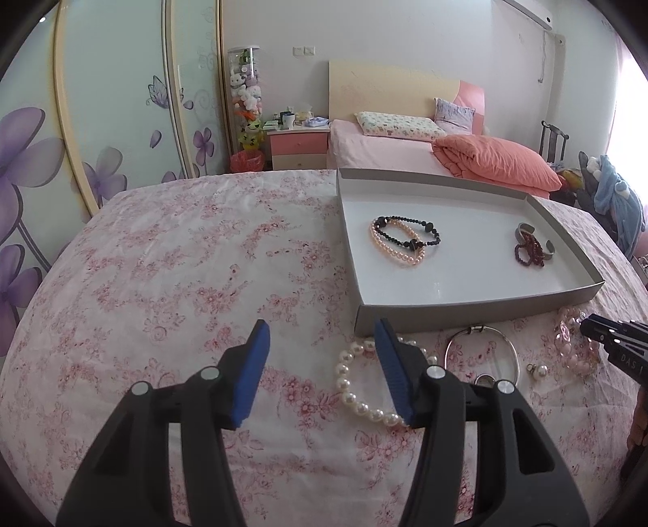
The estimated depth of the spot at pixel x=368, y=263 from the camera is 0.21m.
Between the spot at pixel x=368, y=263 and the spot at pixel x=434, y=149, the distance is 1.49m.
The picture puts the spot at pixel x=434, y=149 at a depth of 1.34m.
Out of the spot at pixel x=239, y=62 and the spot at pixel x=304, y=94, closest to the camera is the spot at pixel x=239, y=62.
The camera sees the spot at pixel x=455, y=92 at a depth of 1.59m.
